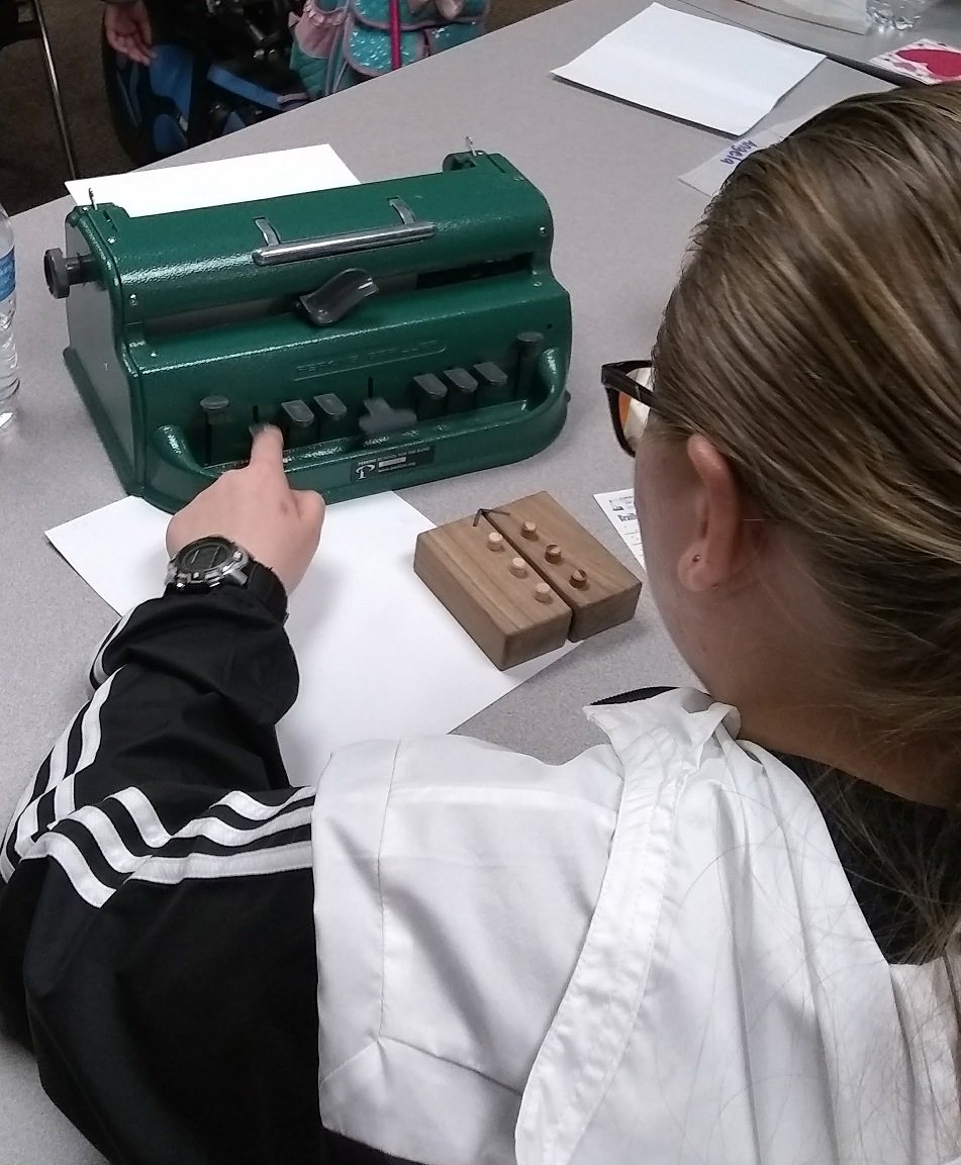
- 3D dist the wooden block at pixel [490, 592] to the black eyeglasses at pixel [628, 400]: 6 inches.
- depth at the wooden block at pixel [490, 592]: 38 inches.
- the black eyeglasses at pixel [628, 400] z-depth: 33 inches.
